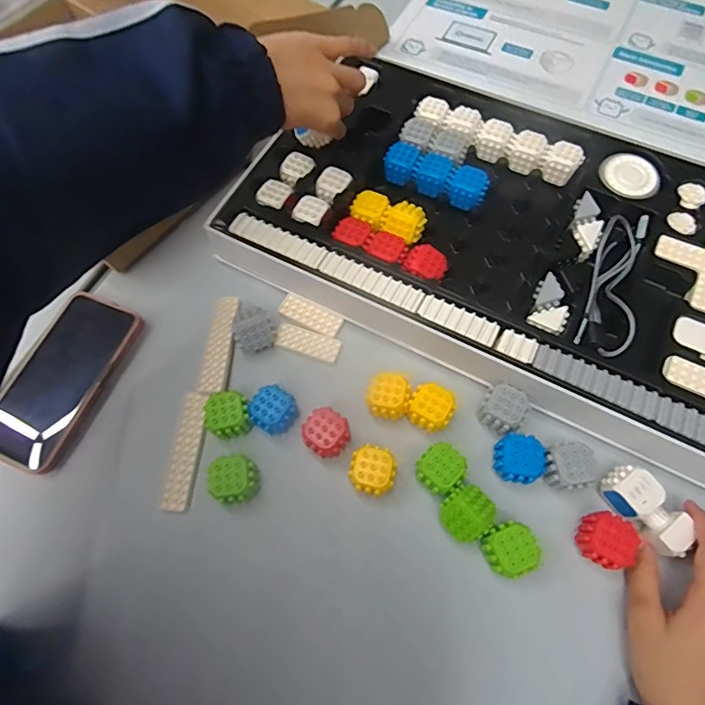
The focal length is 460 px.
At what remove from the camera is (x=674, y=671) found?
11.64 inches

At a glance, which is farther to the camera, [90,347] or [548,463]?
[90,347]

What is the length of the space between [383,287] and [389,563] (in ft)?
0.77

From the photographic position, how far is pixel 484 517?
0.35 m

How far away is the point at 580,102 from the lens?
0.55m

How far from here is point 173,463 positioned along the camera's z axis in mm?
399

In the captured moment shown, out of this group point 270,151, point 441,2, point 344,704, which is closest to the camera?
point 344,704

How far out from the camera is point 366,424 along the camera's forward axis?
16.31 inches

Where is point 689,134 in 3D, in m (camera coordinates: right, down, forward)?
(0.382, -0.247, 0.521)

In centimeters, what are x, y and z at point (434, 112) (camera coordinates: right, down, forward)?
(9.0, -26.4, 50.4)

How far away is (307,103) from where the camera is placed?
0.37 metres

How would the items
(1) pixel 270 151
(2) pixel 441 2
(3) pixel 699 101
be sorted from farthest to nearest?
(2) pixel 441 2 > (3) pixel 699 101 > (1) pixel 270 151

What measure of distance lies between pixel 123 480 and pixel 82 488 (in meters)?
0.04

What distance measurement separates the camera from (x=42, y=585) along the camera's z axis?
37.6 centimetres

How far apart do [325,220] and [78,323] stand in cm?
26.0

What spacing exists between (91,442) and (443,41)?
0.63 m

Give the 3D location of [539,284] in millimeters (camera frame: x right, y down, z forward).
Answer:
(167, -60, 411)

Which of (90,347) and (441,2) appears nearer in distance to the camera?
(90,347)

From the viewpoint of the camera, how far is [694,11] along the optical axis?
0.61m

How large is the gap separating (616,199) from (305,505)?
0.41m

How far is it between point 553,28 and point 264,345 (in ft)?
1.87

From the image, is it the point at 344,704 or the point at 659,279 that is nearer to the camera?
the point at 344,704

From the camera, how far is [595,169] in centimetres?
46.0
